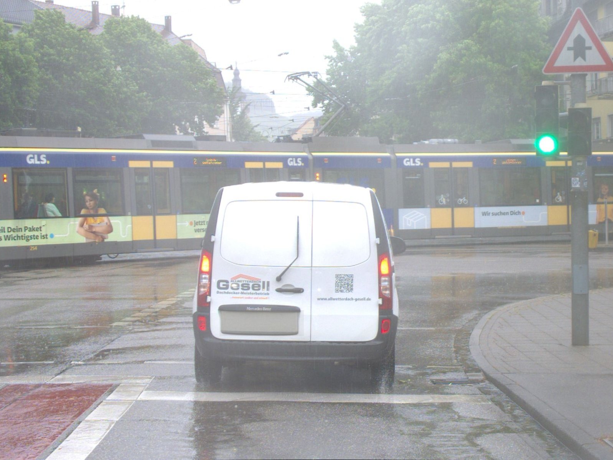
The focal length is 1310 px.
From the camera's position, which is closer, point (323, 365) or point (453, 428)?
point (453, 428)

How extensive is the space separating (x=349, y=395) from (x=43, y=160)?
2325cm

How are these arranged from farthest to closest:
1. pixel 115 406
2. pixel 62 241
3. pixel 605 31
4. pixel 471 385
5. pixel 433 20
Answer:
pixel 433 20 > pixel 62 241 > pixel 605 31 > pixel 471 385 > pixel 115 406

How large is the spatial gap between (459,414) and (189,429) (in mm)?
2195

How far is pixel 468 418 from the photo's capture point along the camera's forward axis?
9892 mm

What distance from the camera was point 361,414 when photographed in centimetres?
1013

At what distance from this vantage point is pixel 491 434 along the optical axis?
10.4m

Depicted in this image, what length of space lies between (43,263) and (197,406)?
2300 centimetres

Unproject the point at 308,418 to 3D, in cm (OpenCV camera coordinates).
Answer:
(1, 141, 990)

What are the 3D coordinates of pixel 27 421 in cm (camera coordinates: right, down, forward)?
(-199, 136, 940)

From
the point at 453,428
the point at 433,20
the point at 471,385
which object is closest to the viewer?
the point at 453,428

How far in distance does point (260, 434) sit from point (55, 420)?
6.11ft

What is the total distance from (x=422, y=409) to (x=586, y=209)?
112ft

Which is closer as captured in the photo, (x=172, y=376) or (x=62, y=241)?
(x=172, y=376)

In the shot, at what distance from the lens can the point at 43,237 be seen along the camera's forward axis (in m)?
32.6

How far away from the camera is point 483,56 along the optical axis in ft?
201

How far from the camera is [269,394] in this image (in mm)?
10631

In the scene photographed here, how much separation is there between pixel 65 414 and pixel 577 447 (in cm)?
373

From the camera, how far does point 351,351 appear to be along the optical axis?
1074 centimetres

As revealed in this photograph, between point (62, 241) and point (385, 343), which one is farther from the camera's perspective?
point (62, 241)

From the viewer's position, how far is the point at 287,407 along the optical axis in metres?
10.7

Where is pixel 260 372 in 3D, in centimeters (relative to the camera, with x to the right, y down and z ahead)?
(-37, 114, 1065)

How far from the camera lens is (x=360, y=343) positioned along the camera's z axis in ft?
35.1
